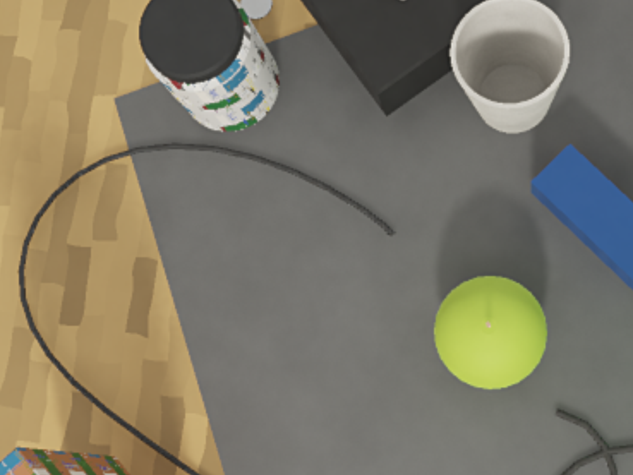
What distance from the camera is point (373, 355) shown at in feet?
2.960

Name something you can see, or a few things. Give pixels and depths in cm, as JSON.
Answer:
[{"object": "cup", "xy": [510, 60], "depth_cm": 91.5}, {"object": "block", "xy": [604, 218], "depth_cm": 86.2}]

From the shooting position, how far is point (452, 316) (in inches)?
33.06

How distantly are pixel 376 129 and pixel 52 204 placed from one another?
0.235 meters

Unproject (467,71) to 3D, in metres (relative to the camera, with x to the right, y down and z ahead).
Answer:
(0.098, -0.108, 0.872)

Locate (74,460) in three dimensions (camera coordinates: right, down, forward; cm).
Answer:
(-14.6, 13.4, 82.5)

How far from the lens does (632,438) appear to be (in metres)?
0.865

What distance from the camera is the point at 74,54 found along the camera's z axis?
979 mm

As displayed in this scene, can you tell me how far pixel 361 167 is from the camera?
928mm

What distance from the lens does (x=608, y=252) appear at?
858mm

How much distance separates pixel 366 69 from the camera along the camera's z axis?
0.881 metres

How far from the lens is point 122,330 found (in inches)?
36.81
